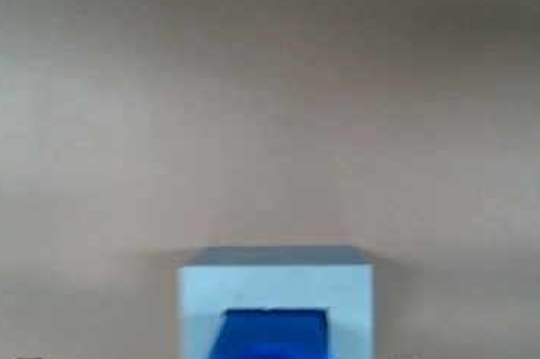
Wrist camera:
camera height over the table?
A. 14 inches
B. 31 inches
A
